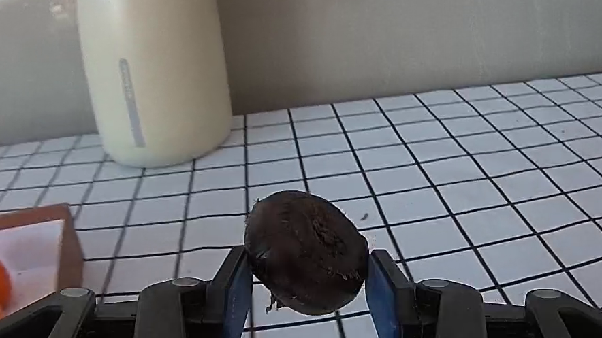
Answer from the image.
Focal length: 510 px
Tell me whether the dark purple-brown round fruit at [308, 253] is left or right of the tall cream thermos jug in the image. Answer in JSON.
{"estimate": "right"}
Can you confirm whether the dark purple-brown round fruit at [308, 253] is wider than 2 centimetres? Answer in JSON.
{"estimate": true}
Seen from the camera, does the dark purple-brown round fruit at [308, 253] have to move closer or farther to get over to the tall cream thermos jug? Answer in JSON.
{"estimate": "farther"}
